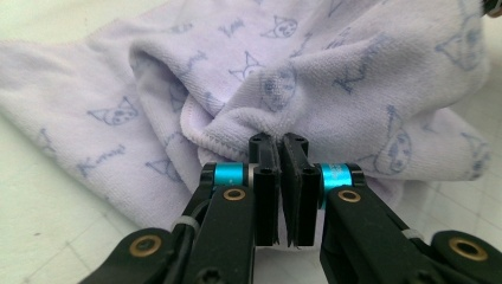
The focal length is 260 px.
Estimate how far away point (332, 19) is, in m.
0.151
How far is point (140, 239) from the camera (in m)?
0.058
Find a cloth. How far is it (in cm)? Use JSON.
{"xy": [368, 111], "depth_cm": 9.8}
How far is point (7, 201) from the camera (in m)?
0.137
